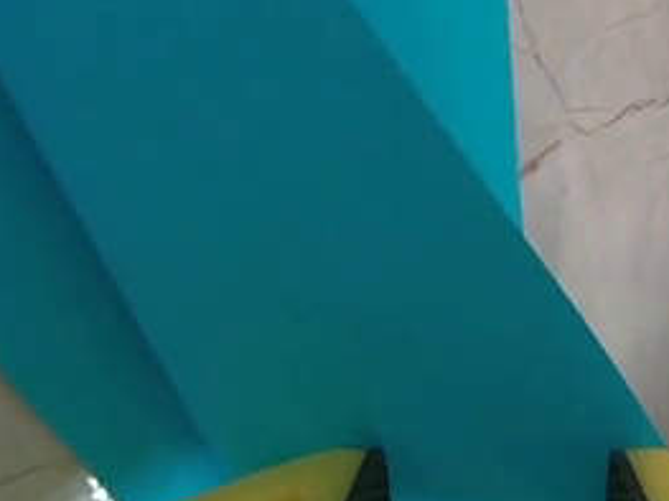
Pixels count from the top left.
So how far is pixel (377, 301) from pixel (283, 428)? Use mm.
15 mm
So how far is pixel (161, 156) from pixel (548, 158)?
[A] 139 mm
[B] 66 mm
B
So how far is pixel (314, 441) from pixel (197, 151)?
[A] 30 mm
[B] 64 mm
A
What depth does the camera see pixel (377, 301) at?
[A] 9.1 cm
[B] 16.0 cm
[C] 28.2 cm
A
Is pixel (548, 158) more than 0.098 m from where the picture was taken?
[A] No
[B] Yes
B
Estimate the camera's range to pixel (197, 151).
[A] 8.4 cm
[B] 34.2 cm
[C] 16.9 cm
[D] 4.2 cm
A
